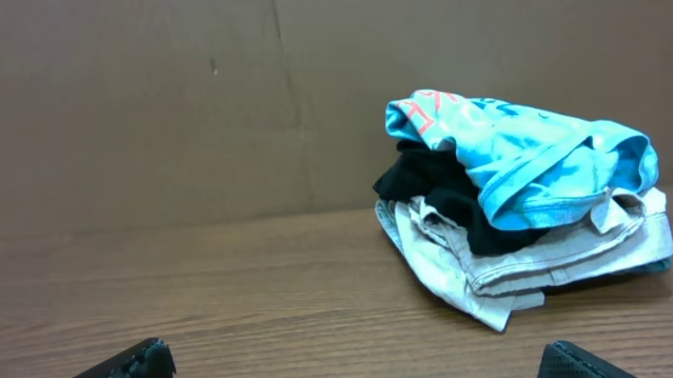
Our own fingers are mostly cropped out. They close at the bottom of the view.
Q1. So is the black garment at x=427, y=173 left of the fingers, or right of them?
A1. right

Q2. How much more forward travel do the fingers need to be level with the black garment at x=427, y=173? I need it in cm.
A2. 34.1 centimetres

